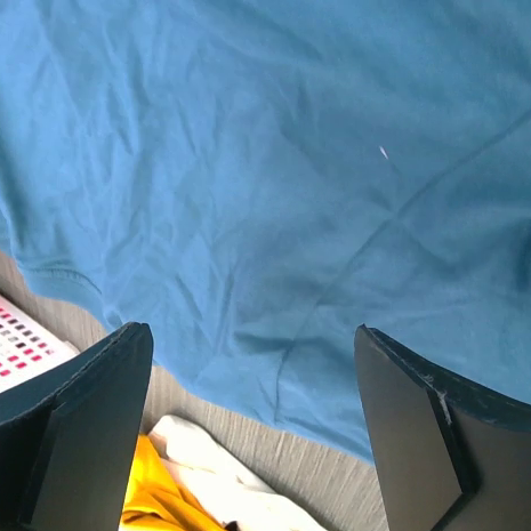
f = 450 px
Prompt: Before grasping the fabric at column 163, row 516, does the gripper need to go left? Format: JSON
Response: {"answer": true}

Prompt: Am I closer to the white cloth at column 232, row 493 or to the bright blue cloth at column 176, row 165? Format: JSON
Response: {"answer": "bright blue cloth"}

